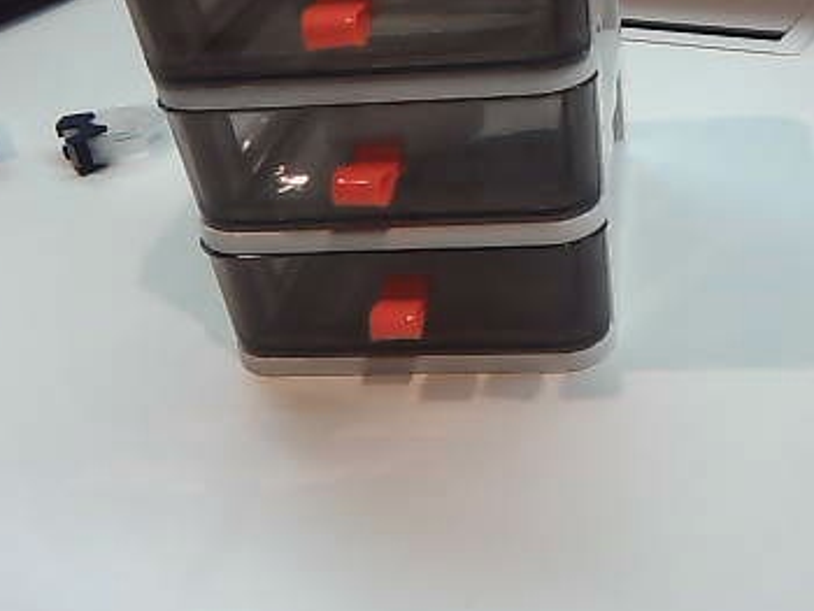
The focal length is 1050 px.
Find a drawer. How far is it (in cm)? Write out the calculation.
Location: (445, 298)
Endpoints: (229, 309), (608, 289)
Apparent size = sqrt((608 - 229)**2 + (309 - 289)**2) = 380 px
Physical size ~ 12.4 cm
Depth = focal length * physical size / apparent size = 1050 * 12.4 / 380 = 34.3 cm
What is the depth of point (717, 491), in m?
0.30
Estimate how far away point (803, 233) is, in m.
0.41
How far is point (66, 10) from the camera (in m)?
0.73
